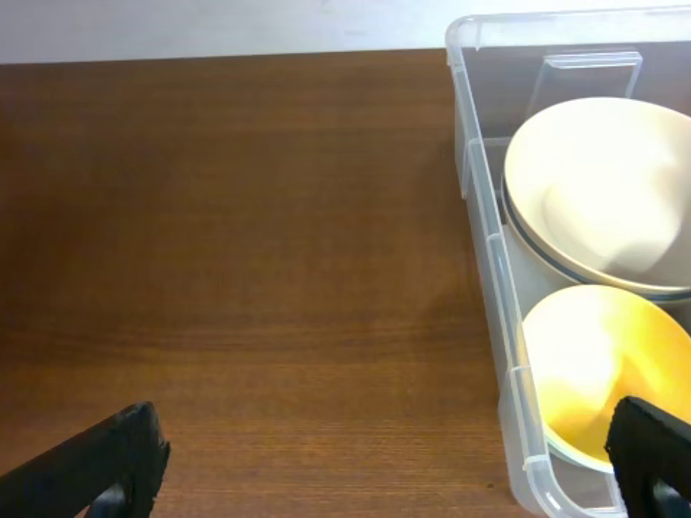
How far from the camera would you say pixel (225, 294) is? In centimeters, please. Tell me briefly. Looks like 42.5 centimeters.
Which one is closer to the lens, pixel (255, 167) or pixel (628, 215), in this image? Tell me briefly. Pixel (628, 215), I think.
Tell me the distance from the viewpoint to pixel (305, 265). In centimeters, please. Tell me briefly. Roughly 43.4 centimeters from the viewpoint.
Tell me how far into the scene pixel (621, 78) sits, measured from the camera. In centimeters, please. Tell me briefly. About 42.5 centimeters from the camera.
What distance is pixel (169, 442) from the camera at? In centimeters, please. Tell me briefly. Depth: 35.9 centimeters.
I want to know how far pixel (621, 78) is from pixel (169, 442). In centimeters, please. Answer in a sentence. That's roughly 50.8 centimeters.
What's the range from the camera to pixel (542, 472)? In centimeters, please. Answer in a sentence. I'd say 20.7 centimeters.
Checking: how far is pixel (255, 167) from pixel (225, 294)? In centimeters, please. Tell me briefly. Around 15.4 centimeters, point to point.
